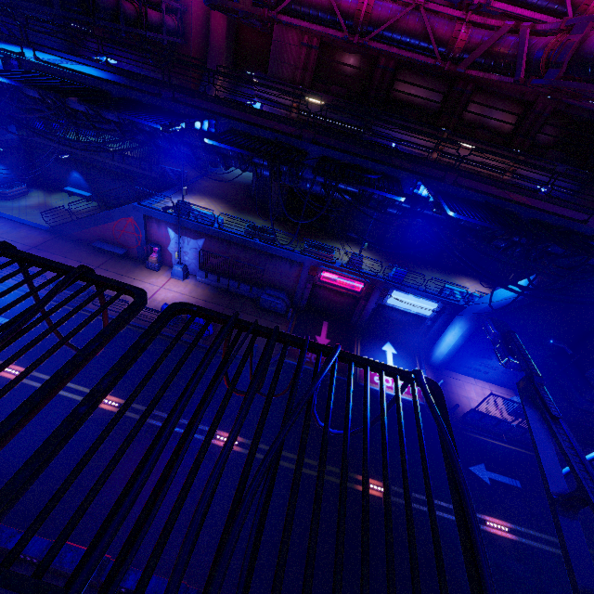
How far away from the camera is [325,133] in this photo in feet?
44.2

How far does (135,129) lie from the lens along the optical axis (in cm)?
1239

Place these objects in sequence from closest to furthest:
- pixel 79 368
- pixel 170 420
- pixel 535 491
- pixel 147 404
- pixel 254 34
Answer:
pixel 170 420, pixel 79 368, pixel 147 404, pixel 535 491, pixel 254 34

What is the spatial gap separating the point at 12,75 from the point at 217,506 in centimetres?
1728

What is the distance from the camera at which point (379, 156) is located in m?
12.4

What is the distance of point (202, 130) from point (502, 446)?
23.0m

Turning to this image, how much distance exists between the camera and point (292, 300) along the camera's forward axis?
2338 cm

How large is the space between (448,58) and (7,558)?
22.1 m

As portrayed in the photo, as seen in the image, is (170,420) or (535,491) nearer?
(170,420)

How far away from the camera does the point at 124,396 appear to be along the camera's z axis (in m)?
15.2

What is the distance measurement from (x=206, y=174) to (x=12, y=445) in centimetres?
2556

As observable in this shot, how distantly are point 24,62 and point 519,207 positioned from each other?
18423 mm

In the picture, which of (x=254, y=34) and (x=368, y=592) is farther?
(x=254, y=34)

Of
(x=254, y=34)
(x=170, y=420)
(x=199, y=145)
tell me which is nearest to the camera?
(x=170, y=420)

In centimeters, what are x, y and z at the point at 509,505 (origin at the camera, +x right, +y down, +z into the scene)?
(1095, 1075, 1533)

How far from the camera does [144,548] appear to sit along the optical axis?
11.0m

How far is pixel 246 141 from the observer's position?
10.8 metres

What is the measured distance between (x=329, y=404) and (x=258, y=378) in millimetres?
661

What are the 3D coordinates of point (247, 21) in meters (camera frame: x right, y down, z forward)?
(-3.85, -21.35, 23.05)

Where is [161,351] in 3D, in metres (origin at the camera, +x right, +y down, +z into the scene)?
(-8.08, 3.25, 17.78)

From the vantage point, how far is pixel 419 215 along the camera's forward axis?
1180 centimetres

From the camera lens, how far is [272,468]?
202cm

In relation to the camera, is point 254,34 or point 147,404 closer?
point 147,404
